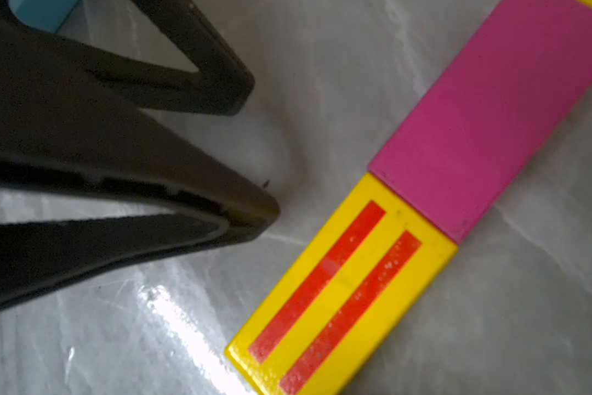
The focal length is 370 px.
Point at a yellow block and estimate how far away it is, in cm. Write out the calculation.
Location: (379, 253)
Opposite edges: (289, 269), (379, 343)
Size in pixels = sqrt((379 - 289)^2 + (343 - 269)^2) = 117 px
Actual size: about 2.7 cm
Distance = focal length * actual size / size in pixels = 370 * 2.7 / 117 = 8.5 cm
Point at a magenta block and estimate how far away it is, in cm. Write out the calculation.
Location: (543, 45)
Opposite edges: (411, 205), (580, 2)
Size in pixels = sqrt((580 - 411)^2 + (205 - 2)^2) = 264 px
Actual size: about 6.0 cm
Distance = focal length * actual size / size in pixels = 370 * 6.0 / 264 = 8.4 cm
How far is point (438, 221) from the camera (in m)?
0.088
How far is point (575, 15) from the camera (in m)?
0.088
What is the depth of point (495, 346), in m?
0.095
